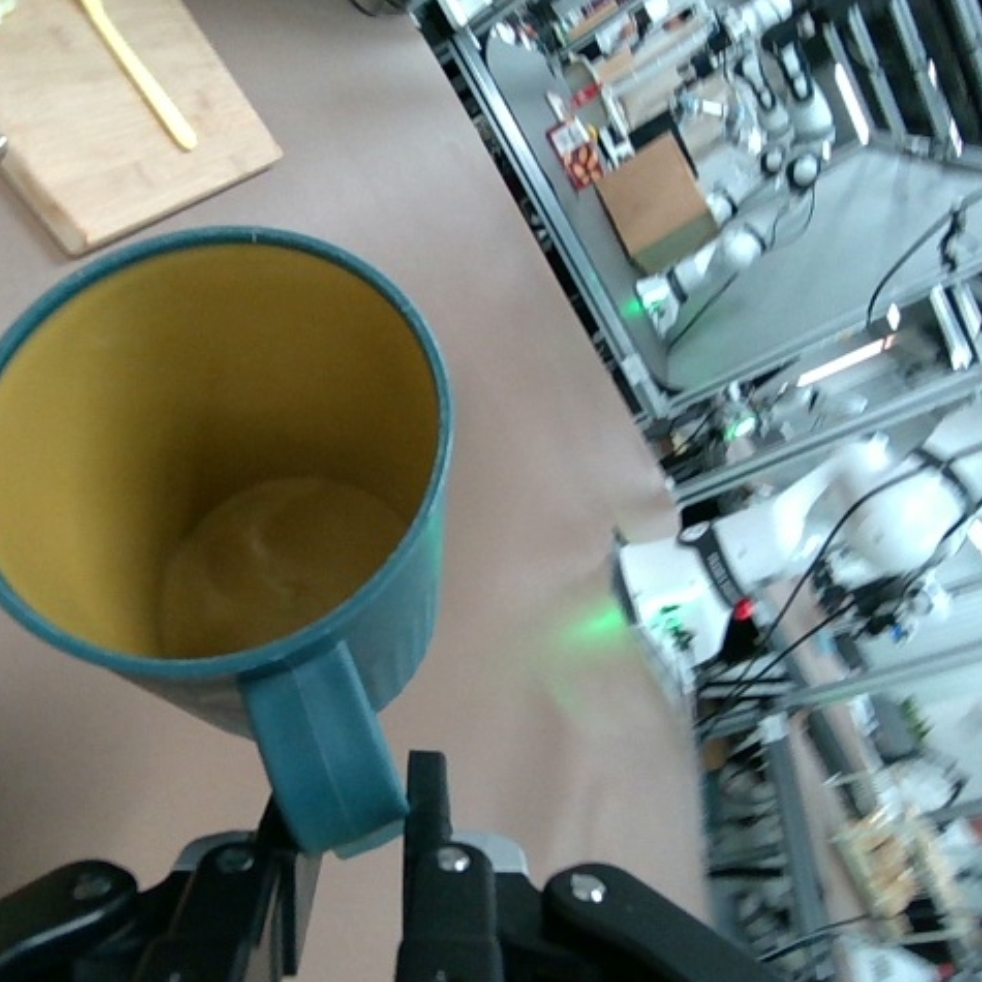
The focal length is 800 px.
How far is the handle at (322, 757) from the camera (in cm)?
10.7
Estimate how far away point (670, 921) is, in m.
0.103
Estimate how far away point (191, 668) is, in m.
0.101
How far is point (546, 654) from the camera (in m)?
0.832
